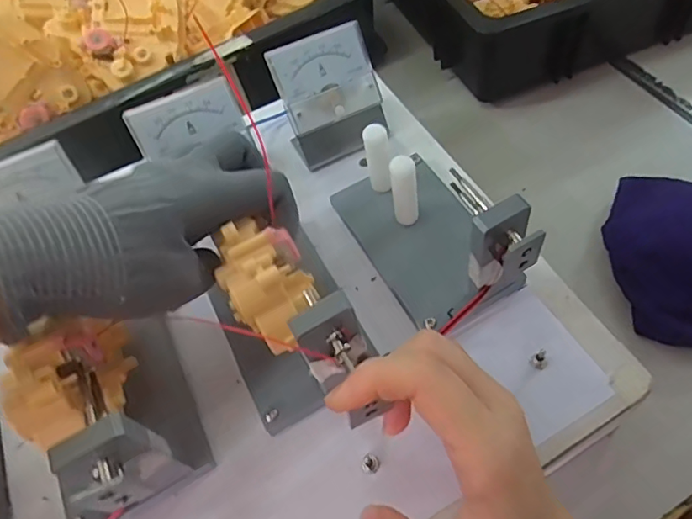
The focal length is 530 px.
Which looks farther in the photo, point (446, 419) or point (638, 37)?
point (638, 37)

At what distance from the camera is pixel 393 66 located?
1.753 feet

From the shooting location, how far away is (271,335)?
0.820 feet

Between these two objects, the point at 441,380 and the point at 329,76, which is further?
the point at 329,76

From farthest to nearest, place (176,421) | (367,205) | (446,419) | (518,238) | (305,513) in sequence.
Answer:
(367,205)
(176,421)
(305,513)
(518,238)
(446,419)

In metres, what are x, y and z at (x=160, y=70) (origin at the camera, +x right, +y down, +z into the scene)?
(-0.150, -0.155, 0.440)

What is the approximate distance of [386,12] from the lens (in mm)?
594

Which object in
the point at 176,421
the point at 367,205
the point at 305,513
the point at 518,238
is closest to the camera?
the point at 518,238

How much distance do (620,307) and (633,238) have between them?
49 mm

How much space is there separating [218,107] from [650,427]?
0.346m

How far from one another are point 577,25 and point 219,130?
1.042 feet

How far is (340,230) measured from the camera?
0.348m

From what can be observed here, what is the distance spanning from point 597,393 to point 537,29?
31.3 centimetres

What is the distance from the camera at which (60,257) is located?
211mm

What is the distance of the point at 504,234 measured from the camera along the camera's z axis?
0.809 feet

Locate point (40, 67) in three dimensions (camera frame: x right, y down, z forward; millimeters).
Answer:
(-226, -144, 411)

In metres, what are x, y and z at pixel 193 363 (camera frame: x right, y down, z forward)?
(-0.085, 0.059, 0.315)

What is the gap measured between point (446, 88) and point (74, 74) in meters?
0.318

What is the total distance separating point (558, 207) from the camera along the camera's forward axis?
41.0cm

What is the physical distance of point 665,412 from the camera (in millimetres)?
335

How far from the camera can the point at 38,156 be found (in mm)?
318

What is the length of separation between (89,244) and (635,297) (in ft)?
1.068

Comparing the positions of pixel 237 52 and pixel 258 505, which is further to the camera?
pixel 237 52
